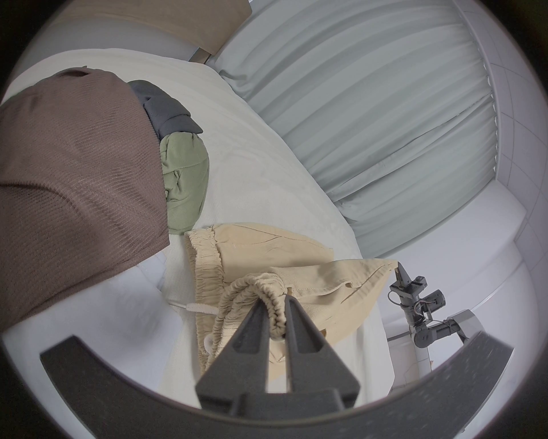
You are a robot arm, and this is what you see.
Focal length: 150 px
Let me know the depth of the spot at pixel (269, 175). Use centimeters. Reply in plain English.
About 41.8 cm.
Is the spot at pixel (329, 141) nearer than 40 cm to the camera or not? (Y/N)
N
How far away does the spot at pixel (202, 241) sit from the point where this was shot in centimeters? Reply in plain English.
I'd say 14.1 cm.
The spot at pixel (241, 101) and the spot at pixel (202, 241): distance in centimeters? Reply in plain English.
About 87.0 cm apart.
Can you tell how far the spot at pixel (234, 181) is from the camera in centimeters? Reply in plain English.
Roughly 27.0 cm from the viewpoint.
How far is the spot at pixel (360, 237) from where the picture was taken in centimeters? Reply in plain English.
About 161.7 cm.
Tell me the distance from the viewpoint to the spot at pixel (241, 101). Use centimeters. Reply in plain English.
Roughly 67.7 cm from the viewpoint.
